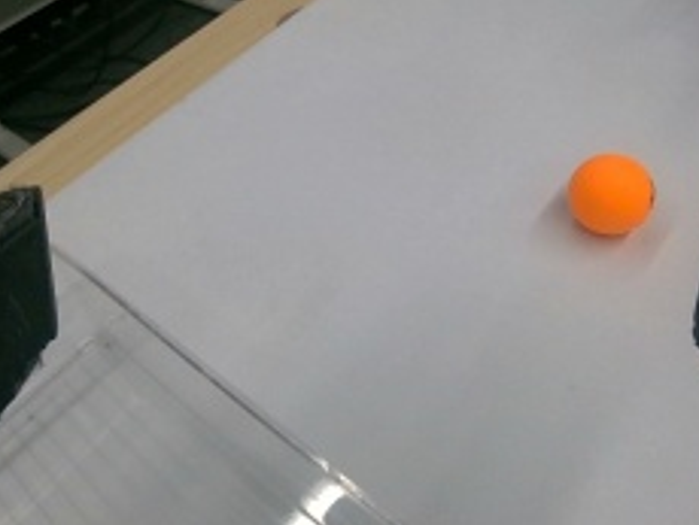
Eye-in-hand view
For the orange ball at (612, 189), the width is 0.039 m.
